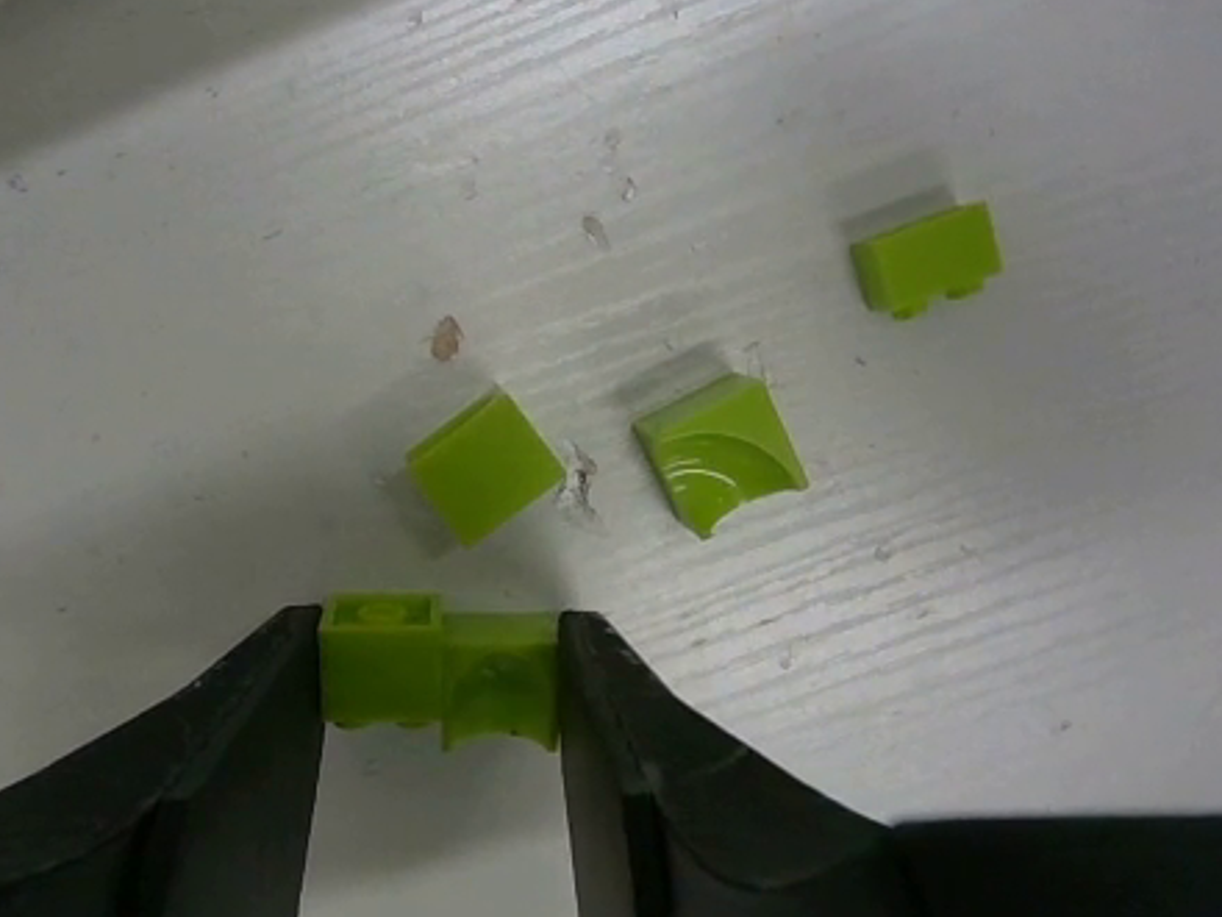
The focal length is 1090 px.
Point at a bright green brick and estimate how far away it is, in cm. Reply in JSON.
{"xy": [934, 257], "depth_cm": 14.2}
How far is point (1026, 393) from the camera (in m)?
0.153
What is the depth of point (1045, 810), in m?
0.167
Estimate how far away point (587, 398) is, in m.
0.149
